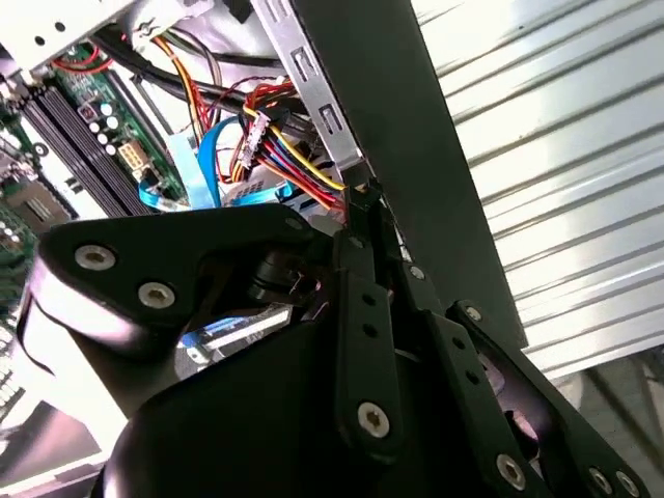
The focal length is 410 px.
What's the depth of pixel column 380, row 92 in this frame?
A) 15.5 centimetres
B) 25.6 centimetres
A) 15.5 centimetres
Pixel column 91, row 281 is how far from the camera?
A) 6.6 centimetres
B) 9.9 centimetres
A) 6.6 centimetres
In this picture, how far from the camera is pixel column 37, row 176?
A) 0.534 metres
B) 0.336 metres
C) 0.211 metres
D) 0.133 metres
B) 0.336 metres
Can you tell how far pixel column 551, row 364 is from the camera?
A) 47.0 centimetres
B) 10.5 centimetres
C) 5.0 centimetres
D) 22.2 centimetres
A) 47.0 centimetres
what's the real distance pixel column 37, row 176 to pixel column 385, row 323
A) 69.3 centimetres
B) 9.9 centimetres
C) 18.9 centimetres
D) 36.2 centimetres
D) 36.2 centimetres
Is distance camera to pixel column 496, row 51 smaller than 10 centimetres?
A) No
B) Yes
A) No
